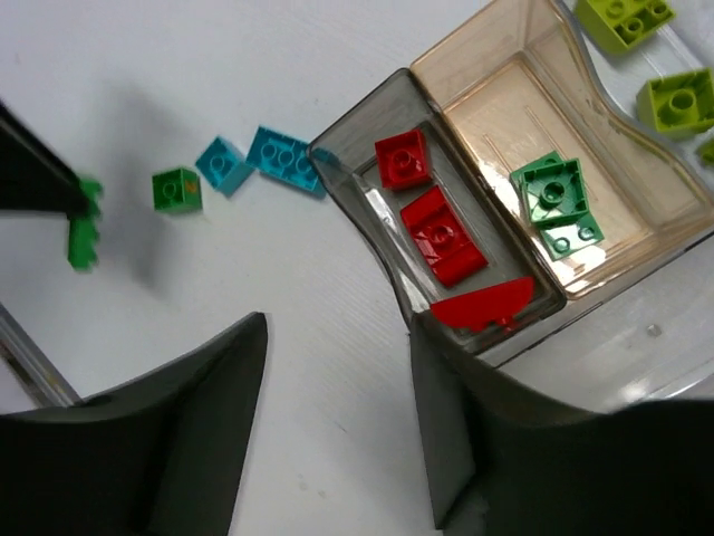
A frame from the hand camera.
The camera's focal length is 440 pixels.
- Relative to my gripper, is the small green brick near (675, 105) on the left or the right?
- That's right.
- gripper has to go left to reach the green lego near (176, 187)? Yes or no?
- Yes.
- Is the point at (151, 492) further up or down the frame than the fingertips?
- The point at (151, 492) is further down in the frame.
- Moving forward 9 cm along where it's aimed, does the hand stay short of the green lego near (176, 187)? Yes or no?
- Yes.
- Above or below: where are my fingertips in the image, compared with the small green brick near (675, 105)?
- The fingertips appear below the small green brick near (675, 105) in the image.
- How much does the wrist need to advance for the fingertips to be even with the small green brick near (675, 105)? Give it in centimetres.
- Something like 15.5 cm.
